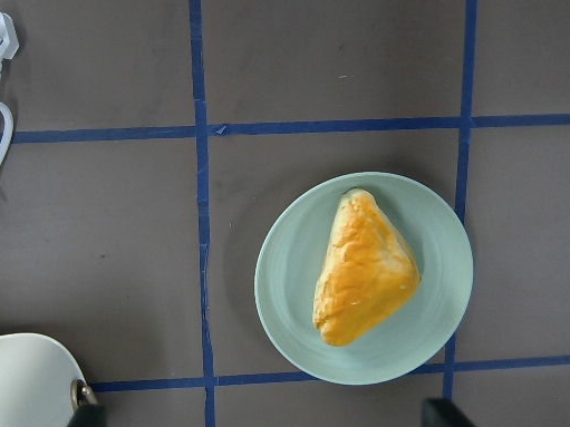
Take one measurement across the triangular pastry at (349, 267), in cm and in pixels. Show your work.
True span ≈ 8.8 cm
Endpoints: (314, 294), (397, 233)
Span in the image = √((397 - 314)² + (294 - 233)²) = 103 px
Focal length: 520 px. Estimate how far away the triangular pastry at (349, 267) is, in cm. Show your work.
Depth = focal length × true span / span in the image = 520 × 8.8 / 103 = 44.4 cm
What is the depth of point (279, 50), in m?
0.440
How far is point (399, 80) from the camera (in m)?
0.450
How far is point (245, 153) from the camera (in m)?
0.457
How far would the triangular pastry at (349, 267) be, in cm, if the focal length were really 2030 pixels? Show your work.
Depth = focal length × true span / span in the image = 2030 × 8.8 / 103 = 173.4 cm
